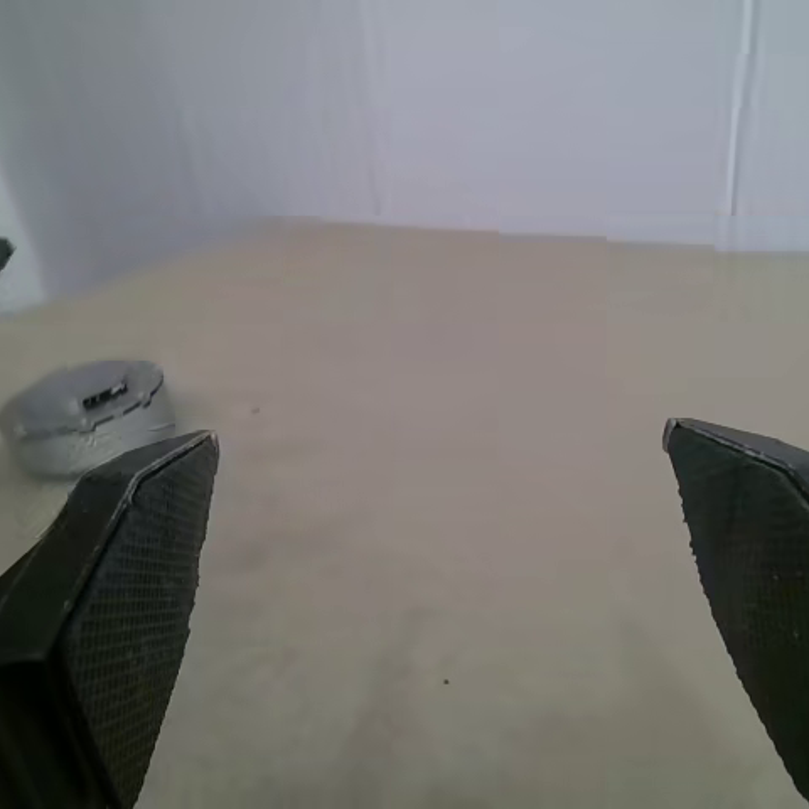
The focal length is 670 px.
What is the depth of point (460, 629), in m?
0.233
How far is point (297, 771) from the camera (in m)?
0.196
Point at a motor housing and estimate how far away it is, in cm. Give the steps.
Pixel: (83, 415)
Edge pixels: (9, 448), (164, 381)
Size in pixels = sqrt((164 - 9)**2 + (448 - 381)**2) = 169 px
Real size ~ 9.0 cm
Depth = focal length * real size / size in pixels = 670 * 9.0 / 169 = 35.7 cm
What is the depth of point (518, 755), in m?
0.188
